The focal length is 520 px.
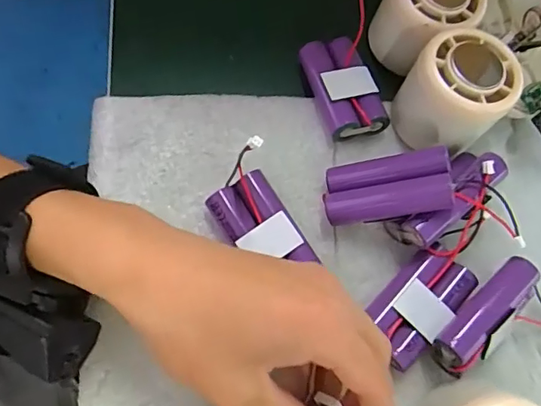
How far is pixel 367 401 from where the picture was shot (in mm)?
214

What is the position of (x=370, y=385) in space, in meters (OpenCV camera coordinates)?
(0.040, 0.074, 0.208)

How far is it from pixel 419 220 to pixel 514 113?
101 mm

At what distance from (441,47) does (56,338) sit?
9.47 inches

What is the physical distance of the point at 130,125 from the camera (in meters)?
0.304

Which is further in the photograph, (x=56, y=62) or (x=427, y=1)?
(x=56, y=62)

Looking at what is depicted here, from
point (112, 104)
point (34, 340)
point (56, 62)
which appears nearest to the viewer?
point (34, 340)

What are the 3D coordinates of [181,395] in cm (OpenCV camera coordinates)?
(-4.5, 9.7, 26.0)

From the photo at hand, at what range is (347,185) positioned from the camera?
0.284 meters

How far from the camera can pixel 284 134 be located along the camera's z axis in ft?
1.012

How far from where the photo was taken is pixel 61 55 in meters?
1.107

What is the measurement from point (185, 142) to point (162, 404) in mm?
143

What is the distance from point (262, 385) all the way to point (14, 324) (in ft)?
0.390

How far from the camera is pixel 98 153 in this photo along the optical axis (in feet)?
0.974

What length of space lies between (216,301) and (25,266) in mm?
90

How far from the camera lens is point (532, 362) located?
0.287 m

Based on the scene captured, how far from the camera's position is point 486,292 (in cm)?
27.1

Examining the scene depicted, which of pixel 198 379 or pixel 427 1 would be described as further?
pixel 427 1

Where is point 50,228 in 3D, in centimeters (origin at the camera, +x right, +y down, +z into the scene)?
(-9.0, 1.0, 21.2)

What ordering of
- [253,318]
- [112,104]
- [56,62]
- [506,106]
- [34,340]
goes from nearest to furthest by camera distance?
[253,318] → [34,340] → [506,106] → [112,104] → [56,62]

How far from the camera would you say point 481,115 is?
272mm

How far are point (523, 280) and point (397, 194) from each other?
80mm
